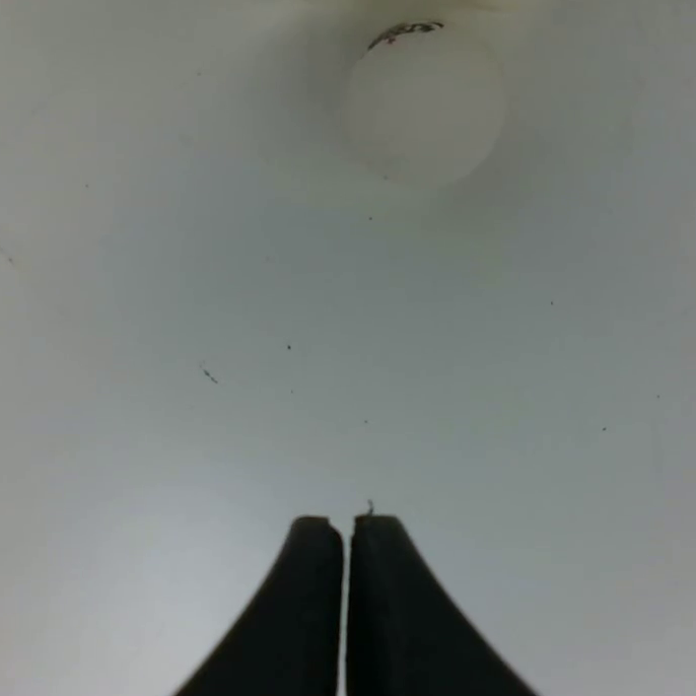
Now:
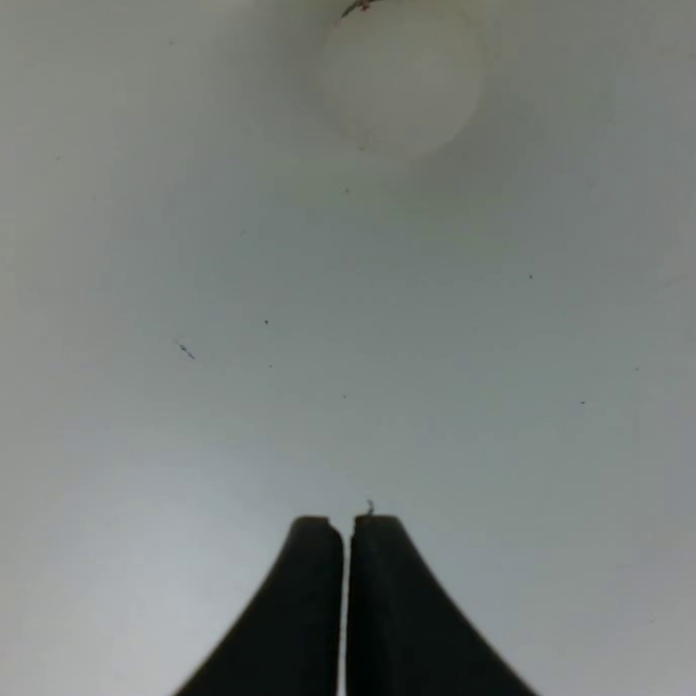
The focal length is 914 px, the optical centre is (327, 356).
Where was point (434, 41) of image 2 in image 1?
[460, 73]
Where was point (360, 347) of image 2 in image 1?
[383, 373]
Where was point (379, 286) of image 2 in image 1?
[402, 312]
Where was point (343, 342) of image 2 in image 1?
[366, 367]
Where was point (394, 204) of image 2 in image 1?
[417, 231]
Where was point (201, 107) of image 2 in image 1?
[227, 135]
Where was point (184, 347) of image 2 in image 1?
[208, 371]
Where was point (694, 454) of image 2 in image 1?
out of view
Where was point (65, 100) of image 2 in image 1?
[94, 129]
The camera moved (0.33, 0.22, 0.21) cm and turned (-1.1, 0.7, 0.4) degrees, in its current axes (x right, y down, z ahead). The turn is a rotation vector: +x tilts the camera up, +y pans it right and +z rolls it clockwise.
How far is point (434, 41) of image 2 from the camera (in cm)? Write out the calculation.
Same point in image 1: (460, 73)
Lens distortion: small
Corrected for the turn = (460, 73) rotated by (1.1, -0.7, -0.4) degrees = (447, 53)
Disparity in x = 447 - 434 = 13 px
Pixels from centre = 447 - 327 = 120 px
Depth = (focal length * move right - pixels from centre * move ahead) / disparity = (914 * 0.33 - 120 * 0.21) / 13 = (301.62 - 25.2) / 13 = 276.42 / 13 = 21.3 cm
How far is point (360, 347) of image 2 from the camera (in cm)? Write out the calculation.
Same point in image 1: (383, 373)
Lens distortion: small
Corrected for the turn = (383, 373) rotated by (1.1, -0.7, -0.4) degrees = (372, 355)
Disparity in x = 372 - 360 = 12 px
Pixels from centre = 372 - 327 = 45 px
Depth = (focal length * move right - pixels from centre * move ahead) / disparity = (914 * 0.33 - 45 * 0.21) / 12 = (301.62 - 9.45) / 12 = 292.17 / 12 = 24.3 cm
